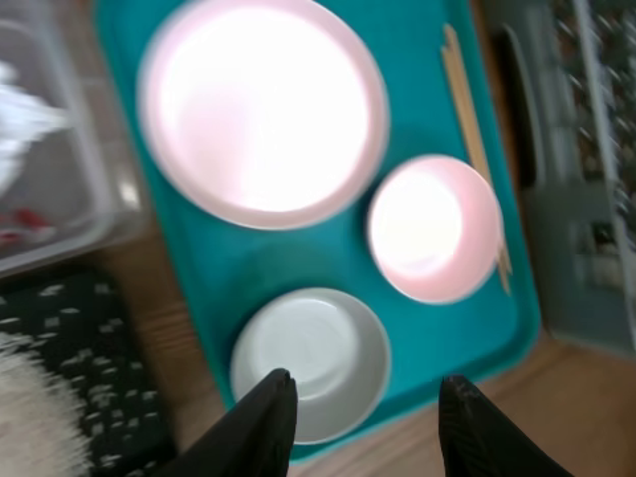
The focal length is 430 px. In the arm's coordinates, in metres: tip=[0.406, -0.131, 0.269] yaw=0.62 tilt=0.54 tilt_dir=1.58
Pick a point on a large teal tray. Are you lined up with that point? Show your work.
Large teal tray: at (240, 265)
Where the gripper would land: (259, 271)
Offset right in the image ~ -0.015 m
Offset up in the image ~ 0.005 m
Image right, in the arm's axes = (cos(yaw), sin(yaw)) = (cos(0.62), sin(0.62)) = (0.814, 0.581)
Image up, in the arm's axes = (-sin(yaw), cos(yaw)) = (-0.581, 0.814)
Move = offset right * image right + offset up * image up = -0.015 * (0.814, 0.581) + 0.005 * (-0.581, 0.814) = (-0.015, -0.005) m
Goal = tip + move = (0.406, -0.131) + (-0.015, -0.005) = (0.391, -0.136) m
Distance to move = sqrt((-0.015)**2 + (-0.005)**2) = 0.016 m
Lined up (within 0.02 m)? 0.016 < 0.02, so yes
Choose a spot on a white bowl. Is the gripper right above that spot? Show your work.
White bowl: at (264, 101)
Where the gripper would land: (259, 271)
Offset right in the image ~ 0.002 m
Offset up in the image ~ 0.139 m
Image right, in the arm's axes = (cos(yaw), sin(yaw)) = (cos(0.62), sin(0.62)) = (0.814, 0.581)
Image up, in the arm's axes = (-sin(yaw), cos(yaw)) = (-0.581, 0.814)
Move = offset right * image right + offset up * image up = 0.002 * (0.814, 0.581) + 0.139 * (-0.581, 0.814) = (-0.079, 0.114) m
Goal = tip + move = (0.406, -0.131) + (-0.079, 0.114) = (0.327, -0.017) m
Distance to move = sqrt((-0.079)**2 + 0.114**2) = 0.139 m
Lined up (within 0.02 m)? 0.139 >= 0.02, so no
